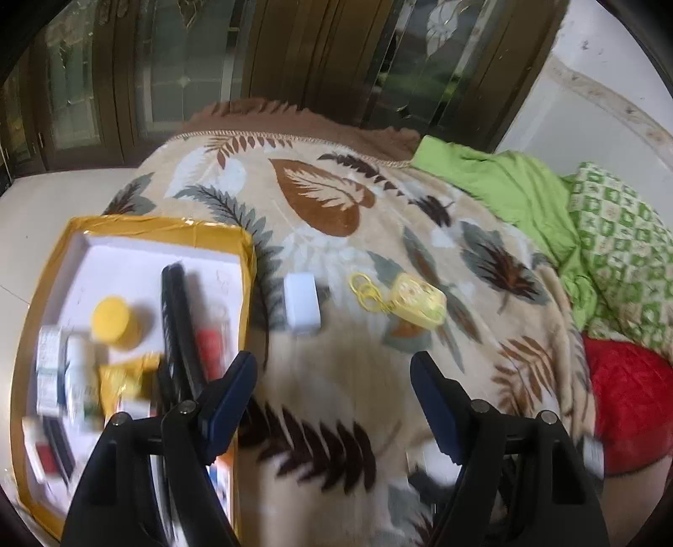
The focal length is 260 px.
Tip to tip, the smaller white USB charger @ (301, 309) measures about 5.2 centimeters.
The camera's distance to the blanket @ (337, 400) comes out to 19.9 centimeters.
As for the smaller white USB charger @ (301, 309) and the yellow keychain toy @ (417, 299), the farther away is the yellow keychain toy.
